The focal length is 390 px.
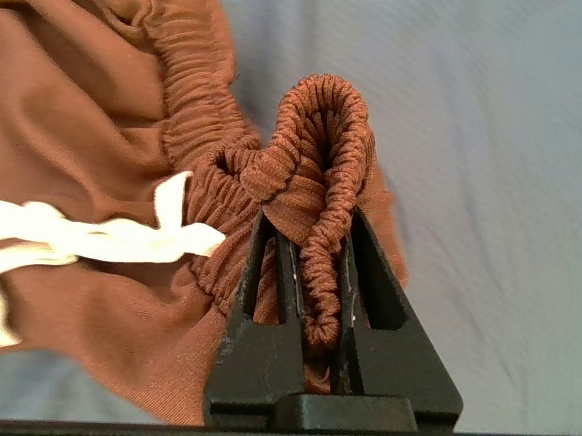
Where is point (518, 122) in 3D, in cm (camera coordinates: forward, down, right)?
(28.3, -6.9, 16.4)

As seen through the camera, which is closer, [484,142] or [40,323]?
[40,323]

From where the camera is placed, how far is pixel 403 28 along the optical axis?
0.284m

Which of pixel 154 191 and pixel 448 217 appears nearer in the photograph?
pixel 154 191

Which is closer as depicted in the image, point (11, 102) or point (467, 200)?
point (11, 102)

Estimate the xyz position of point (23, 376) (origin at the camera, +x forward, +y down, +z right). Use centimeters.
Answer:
(22.6, 9.7, -16.3)

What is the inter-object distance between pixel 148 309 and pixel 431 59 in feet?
0.831

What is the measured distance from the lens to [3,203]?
6.80 inches

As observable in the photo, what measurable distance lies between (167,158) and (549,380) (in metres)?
0.292

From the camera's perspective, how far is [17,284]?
0.174m

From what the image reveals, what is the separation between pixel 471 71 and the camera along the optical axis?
28.5 cm

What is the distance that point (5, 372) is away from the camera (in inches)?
8.83

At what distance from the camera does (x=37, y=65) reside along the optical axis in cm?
16.6

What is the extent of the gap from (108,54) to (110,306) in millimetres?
120

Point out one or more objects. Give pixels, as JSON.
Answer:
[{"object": "gathered elastic waistband", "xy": [322, 182]}]

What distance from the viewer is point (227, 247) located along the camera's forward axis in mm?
162

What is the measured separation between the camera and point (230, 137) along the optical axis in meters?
0.185

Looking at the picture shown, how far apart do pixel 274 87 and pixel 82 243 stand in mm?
162
